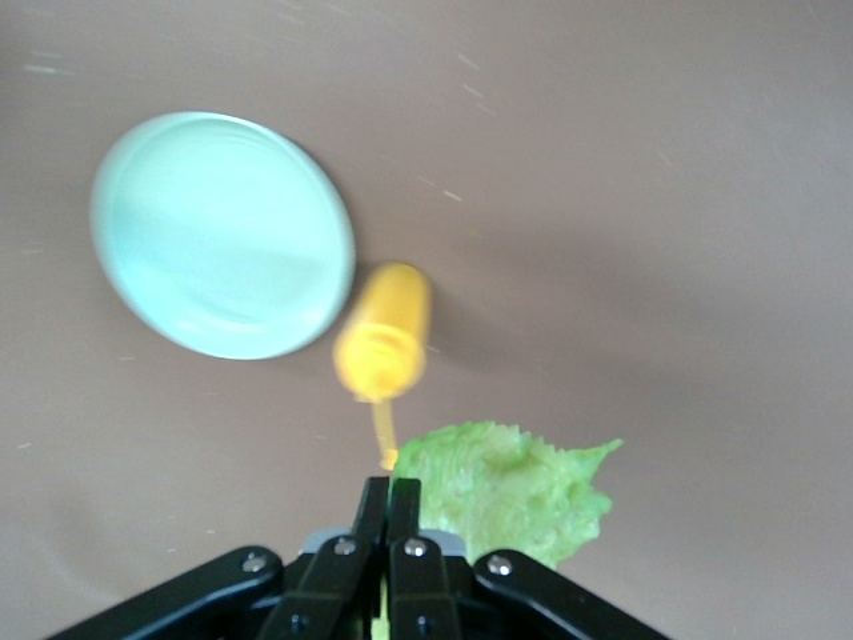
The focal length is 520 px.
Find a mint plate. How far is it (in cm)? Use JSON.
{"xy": [220, 235], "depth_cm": 42.2}
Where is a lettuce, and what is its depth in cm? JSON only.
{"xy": [513, 487], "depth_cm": 16.9}
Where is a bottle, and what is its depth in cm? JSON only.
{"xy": [387, 335], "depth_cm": 30.4}
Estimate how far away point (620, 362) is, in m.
0.46
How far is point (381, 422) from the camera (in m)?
0.50
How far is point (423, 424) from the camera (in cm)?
49.4
